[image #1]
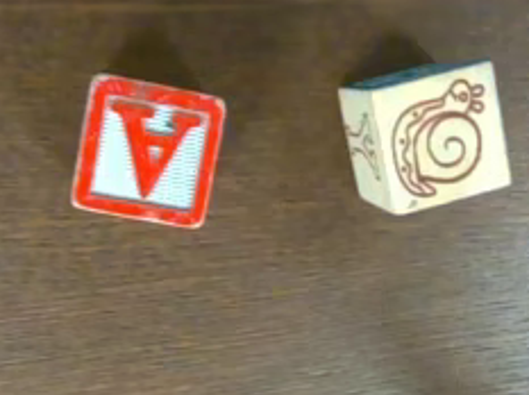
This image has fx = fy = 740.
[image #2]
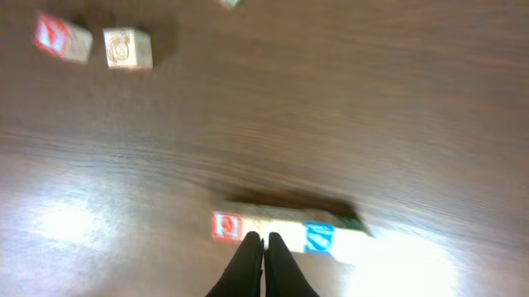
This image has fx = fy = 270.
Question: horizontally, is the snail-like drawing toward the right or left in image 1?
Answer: Right.

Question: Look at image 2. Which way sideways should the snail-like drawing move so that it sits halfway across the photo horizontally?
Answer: Right.

